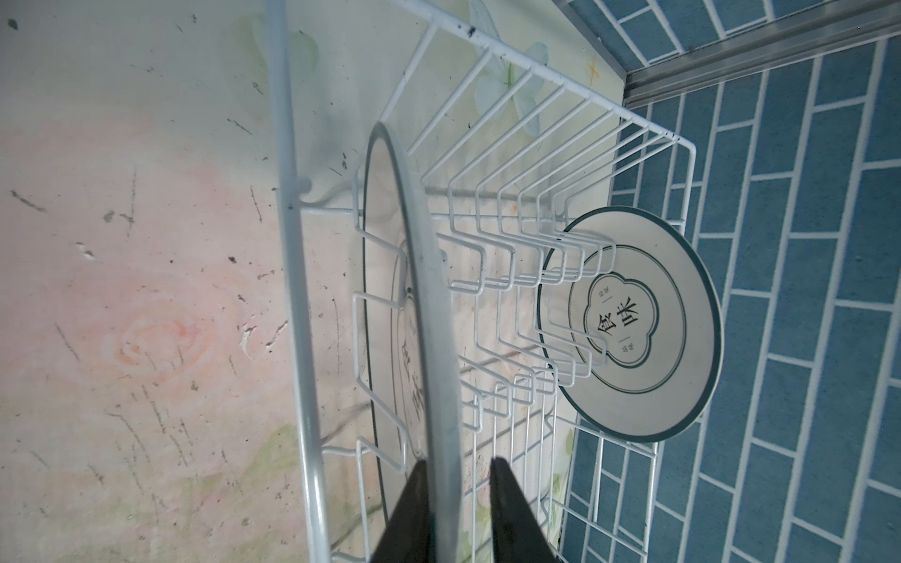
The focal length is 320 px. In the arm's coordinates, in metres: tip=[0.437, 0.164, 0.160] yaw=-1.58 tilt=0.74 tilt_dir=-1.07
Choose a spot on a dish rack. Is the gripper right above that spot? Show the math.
Dish rack: pixel (499, 224)
Going straight down, the gripper lands at: (315, 351)
Offset right in the picture ~ 0.169 m
Offset up in the picture ~ 0.084 m
Picture right, in the arm's axes = (cos(yaw), sin(yaw)) = (cos(-1.58), sin(-1.58)) = (-0.009, -1.000)
Picture up, in the arm's axes = (-sin(yaw), cos(yaw)) = (1.000, -0.009)
Move = offset right * picture right + offset up * picture up = 0.169 * (-0.009, -1.000) + 0.084 * (1.000, -0.009) = (0.082, -0.170) m
Target = tip + move = (0.437, 0.164) + (0.082, -0.170) = (0.519, -0.006) m
Length of the move = sqrt(0.082**2 + (-0.170)**2) = 0.189 m
Lined up (within 0.02 m)? 0.189 >= 0.02, so no
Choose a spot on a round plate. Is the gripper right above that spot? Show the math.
Round plate: pixel (643, 313)
Going straight down, the gripper lands at: (315, 351)
Offset right in the picture ~ 0.217 m
Offset up in the picture ~ 0.014 m
Picture right, in the arm's axes = (cos(yaw), sin(yaw)) = (cos(-1.58), sin(-1.58)) = (-0.009, -1.000)
Picture up, in the arm's axes = (-sin(yaw), cos(yaw)) = (1.000, -0.009)
Move = offset right * picture right + offset up * picture up = 0.217 * (-0.009, -1.000) + 0.014 * (1.000, -0.009) = (0.012, -0.217) m
Target = tip + move = (0.437, 0.164) + (0.012, -0.217) = (0.449, -0.053) m
Length of the move = sqrt(0.012**2 + (-0.217)**2) = 0.217 m
Lined up (within 0.02 m)? 0.217 >= 0.02, so no
